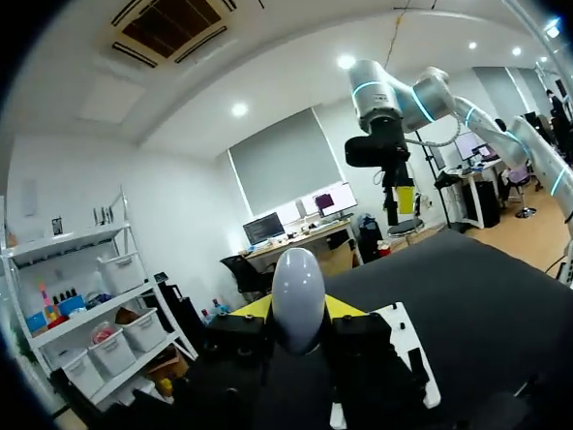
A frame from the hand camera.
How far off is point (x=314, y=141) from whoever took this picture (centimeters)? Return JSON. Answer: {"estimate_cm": 293.2}
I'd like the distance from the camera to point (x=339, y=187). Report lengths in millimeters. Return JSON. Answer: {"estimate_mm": 2702}
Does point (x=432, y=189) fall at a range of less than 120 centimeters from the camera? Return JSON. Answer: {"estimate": false}
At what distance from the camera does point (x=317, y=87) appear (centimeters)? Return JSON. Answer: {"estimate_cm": 232.0}
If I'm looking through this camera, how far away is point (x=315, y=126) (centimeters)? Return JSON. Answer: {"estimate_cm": 289.8}
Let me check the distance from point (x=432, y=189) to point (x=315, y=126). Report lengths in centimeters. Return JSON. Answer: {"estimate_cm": 203.2}
